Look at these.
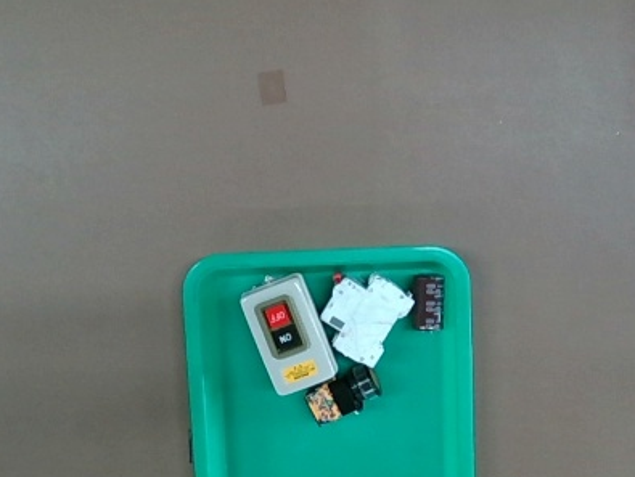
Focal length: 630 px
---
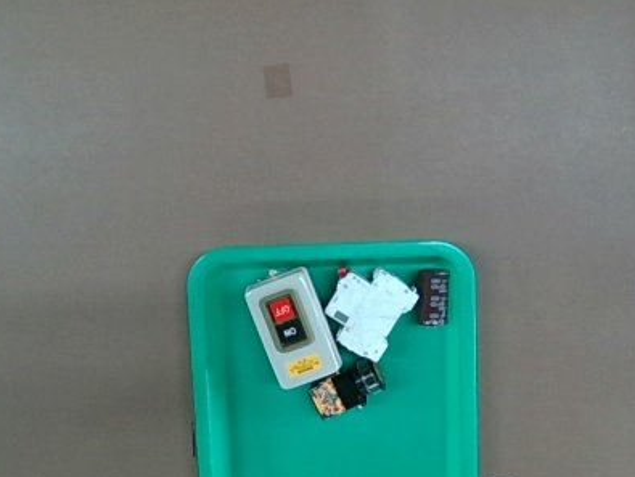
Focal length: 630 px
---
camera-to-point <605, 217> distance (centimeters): 58.1
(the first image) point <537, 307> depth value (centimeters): 59.1
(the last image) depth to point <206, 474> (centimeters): 59.2
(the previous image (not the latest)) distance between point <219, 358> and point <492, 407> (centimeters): 27.1
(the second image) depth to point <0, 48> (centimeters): 58.9
